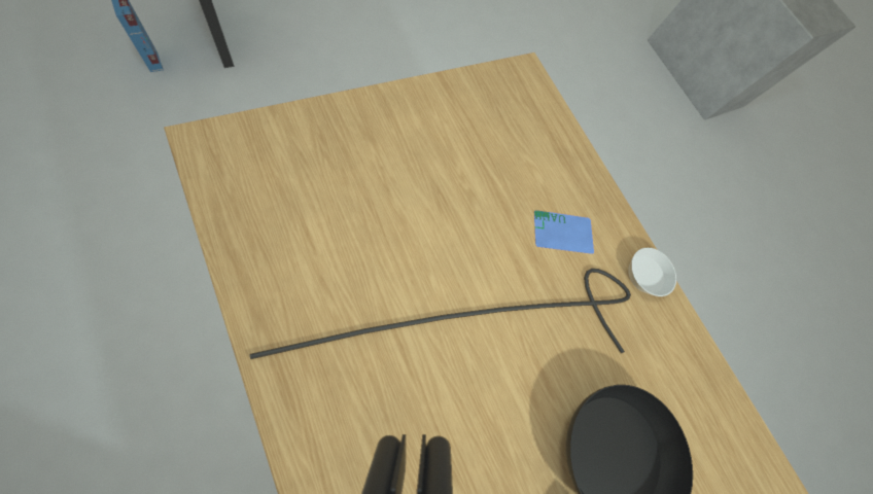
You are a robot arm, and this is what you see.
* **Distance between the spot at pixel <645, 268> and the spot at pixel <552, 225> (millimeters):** 144
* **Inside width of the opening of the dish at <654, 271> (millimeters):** 65
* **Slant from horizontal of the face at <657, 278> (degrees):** 0
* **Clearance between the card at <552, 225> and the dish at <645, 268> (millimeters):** 49
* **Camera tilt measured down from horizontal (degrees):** 66
